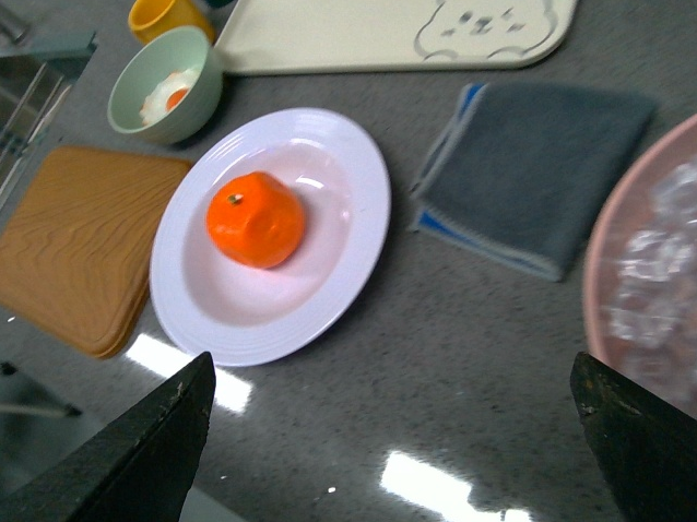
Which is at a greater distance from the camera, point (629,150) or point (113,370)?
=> Point (113,370).
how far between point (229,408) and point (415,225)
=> 0.200 meters.
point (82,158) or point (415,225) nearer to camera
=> Point (415,225).
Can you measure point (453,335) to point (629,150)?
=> 0.158 meters.
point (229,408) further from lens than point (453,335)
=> Yes.
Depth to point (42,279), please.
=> 0.474 meters.
